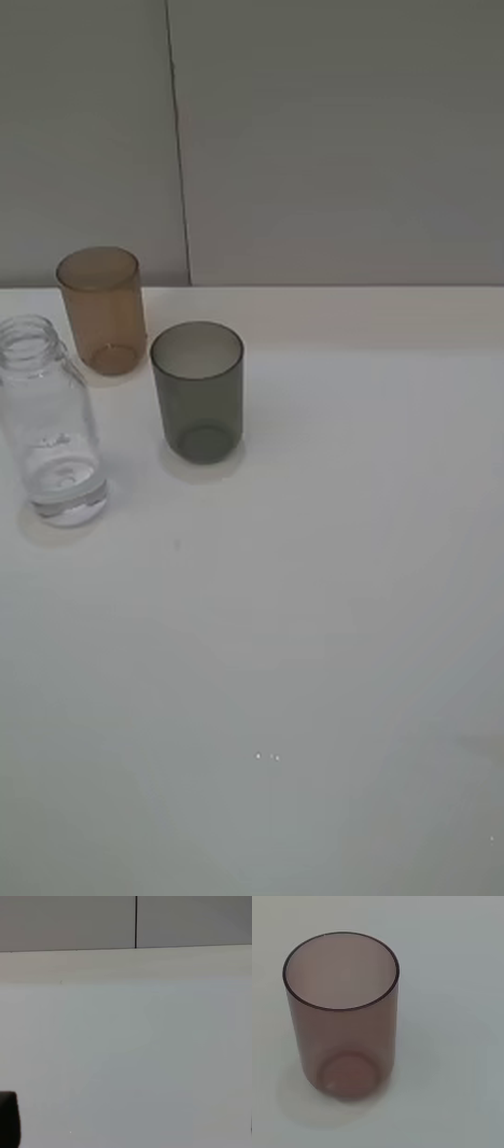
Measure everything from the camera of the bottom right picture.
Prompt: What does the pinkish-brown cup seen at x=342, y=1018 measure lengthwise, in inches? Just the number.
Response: 4.5

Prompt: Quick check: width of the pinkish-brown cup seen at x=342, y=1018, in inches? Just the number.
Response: 2.6

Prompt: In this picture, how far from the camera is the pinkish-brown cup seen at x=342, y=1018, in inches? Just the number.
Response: 15.5

